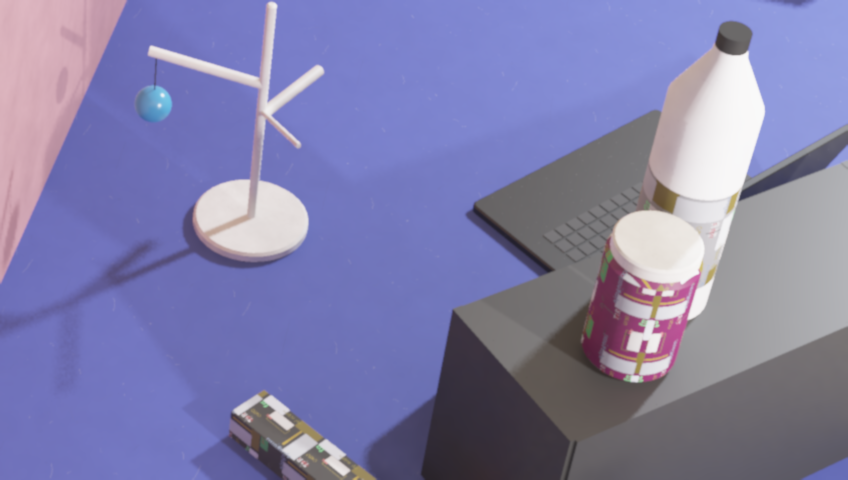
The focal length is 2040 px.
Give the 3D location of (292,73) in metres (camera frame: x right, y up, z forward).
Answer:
(-0.163, 0.207, 2.529)

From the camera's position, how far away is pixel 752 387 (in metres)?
1.932

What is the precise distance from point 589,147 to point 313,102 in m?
0.341

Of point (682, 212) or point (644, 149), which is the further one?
point (644, 149)

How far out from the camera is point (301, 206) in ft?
7.631

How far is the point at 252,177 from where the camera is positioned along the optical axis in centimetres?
226.0

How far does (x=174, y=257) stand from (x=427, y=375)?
12.53 inches

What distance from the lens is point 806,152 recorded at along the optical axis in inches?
87.47

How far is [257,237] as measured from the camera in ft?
7.472

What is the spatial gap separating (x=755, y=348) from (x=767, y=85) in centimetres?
78.8

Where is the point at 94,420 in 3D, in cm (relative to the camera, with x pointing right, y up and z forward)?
(-33.4, -18.3, 206.4)

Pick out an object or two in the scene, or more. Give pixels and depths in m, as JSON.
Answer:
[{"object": "bottle", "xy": [706, 146], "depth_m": 1.792}]

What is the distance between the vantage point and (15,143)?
7.005 feet

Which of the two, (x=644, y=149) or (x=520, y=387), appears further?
(x=644, y=149)

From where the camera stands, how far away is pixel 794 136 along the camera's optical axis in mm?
2567

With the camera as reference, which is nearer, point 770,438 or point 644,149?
point 770,438

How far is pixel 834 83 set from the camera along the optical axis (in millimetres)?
2663

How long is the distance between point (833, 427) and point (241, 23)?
0.946m
